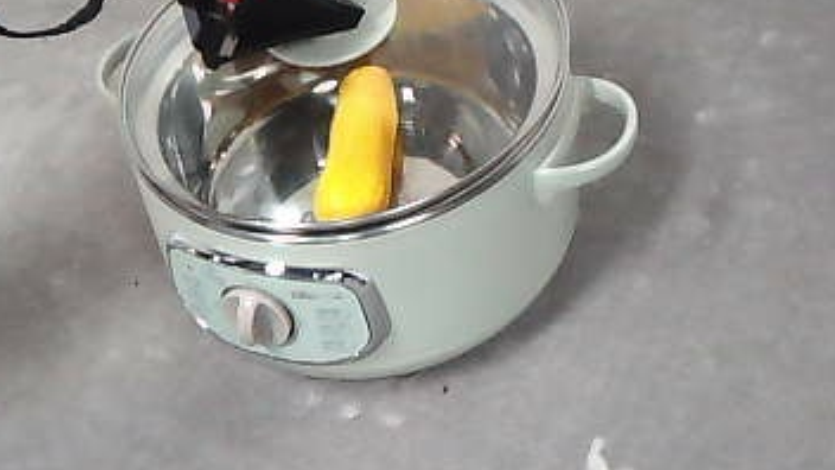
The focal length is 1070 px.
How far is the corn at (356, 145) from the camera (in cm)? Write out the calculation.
Real size ≈ 4.3 cm
Edges: (331, 139), (400, 156)
Size in the image = √((400 - 331)² + (156 - 139)²) = 71 px
Depth = focal length × real size / size in the image = 1070 × 4.3 / 71 = 64.8 cm
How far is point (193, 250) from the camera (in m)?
0.538
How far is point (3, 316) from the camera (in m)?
0.684
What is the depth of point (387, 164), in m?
0.606
